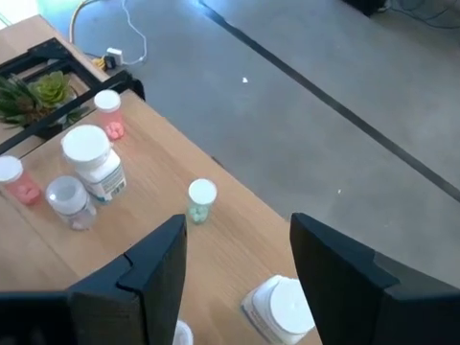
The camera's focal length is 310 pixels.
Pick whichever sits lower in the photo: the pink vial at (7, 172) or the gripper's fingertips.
the gripper's fingertips
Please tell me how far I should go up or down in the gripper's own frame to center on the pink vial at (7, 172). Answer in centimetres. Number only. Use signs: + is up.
-4.2
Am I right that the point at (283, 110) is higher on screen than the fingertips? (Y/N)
Y
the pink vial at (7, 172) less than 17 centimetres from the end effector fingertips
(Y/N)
N
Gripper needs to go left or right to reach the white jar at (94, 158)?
left
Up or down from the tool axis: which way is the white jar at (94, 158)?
down
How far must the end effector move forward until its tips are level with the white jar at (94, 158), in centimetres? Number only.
16.3
